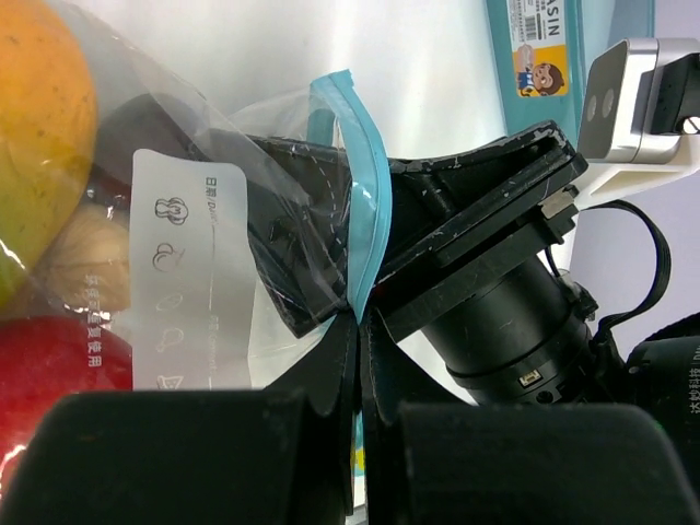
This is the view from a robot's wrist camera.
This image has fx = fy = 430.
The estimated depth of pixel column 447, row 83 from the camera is 35 cm.
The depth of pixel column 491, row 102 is 40 cm.
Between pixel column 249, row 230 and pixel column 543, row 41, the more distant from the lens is pixel column 543, row 41.
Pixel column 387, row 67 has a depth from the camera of 30 cm.
